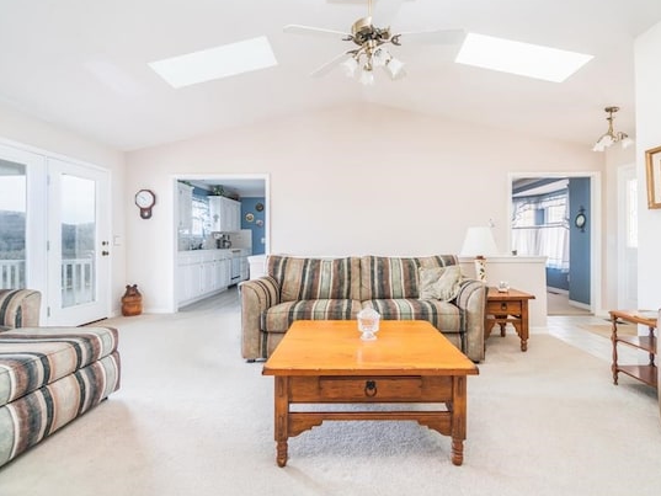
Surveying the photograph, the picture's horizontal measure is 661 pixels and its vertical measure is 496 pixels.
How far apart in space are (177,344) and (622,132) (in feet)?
18.3

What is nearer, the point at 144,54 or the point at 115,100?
the point at 144,54

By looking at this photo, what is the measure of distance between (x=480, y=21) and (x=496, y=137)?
2392mm

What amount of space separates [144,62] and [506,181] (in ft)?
14.6

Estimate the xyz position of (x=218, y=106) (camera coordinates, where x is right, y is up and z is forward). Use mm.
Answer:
(-1343, 1721, 4380)

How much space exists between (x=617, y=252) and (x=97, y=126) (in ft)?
22.2

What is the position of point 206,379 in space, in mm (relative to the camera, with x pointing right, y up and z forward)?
(-892, -956, 2634)

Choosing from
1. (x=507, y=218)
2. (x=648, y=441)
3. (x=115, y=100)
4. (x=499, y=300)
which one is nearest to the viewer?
(x=648, y=441)

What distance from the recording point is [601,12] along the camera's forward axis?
2.36m

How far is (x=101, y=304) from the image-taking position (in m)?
4.78

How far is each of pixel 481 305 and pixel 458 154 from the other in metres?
2.78

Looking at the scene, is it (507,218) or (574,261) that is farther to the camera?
(574,261)

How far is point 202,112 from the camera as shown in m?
4.46

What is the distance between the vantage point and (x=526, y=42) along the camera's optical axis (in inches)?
113

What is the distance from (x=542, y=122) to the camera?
14.1 ft

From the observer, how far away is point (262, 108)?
4673 mm

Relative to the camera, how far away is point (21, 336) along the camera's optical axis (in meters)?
2.11

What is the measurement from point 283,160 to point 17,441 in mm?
4055

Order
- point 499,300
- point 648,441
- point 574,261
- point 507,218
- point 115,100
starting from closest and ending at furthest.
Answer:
point 648,441 < point 499,300 < point 115,100 < point 507,218 < point 574,261

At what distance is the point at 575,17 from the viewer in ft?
8.09

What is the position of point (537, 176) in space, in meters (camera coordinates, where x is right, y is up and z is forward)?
(2.90, 1.00, 4.75)

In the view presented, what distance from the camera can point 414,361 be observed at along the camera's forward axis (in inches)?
64.2

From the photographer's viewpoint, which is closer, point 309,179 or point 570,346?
point 570,346
